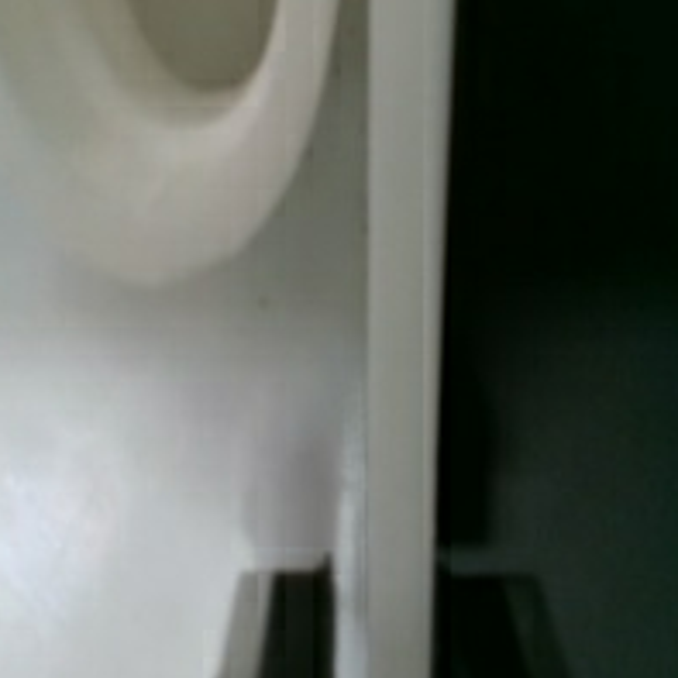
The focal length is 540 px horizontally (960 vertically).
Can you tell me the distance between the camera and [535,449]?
0.297 ft

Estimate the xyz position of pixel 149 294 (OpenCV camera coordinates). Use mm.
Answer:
(-30, -4, 86)

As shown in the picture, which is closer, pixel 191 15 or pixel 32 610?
pixel 191 15

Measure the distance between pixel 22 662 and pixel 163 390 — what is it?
45 mm

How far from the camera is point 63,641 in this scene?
104mm

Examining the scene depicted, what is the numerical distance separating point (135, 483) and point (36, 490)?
18 millimetres

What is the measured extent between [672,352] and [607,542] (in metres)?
0.022

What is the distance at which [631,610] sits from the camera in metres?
0.100

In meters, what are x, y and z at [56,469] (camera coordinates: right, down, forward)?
(-0.049, 0.013, 0.095)

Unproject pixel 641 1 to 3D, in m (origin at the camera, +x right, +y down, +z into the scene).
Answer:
(0.042, -0.027, 0.075)

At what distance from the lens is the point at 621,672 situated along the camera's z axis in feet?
0.338

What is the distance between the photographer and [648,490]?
0.094 metres

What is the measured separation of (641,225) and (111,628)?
3.91 inches

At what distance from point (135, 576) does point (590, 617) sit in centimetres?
8.3

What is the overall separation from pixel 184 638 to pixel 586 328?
0.254 feet

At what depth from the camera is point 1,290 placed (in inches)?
3.43

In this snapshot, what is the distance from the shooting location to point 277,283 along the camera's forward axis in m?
0.086

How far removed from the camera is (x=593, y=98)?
0.258 feet

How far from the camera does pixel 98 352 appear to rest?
89 millimetres
